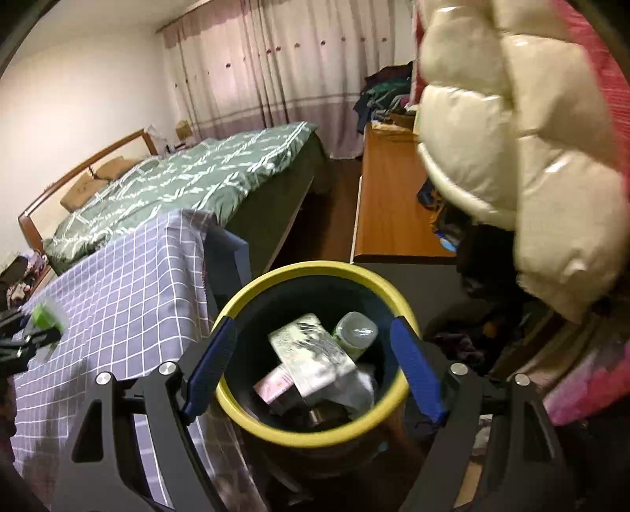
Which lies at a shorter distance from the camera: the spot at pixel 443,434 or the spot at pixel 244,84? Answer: The spot at pixel 443,434
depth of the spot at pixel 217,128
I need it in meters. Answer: ~2.67 metres
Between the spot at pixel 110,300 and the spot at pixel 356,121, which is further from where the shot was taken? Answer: The spot at pixel 356,121
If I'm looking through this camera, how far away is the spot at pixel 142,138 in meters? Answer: ~2.16 metres
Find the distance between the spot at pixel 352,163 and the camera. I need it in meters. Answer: ~2.58 metres
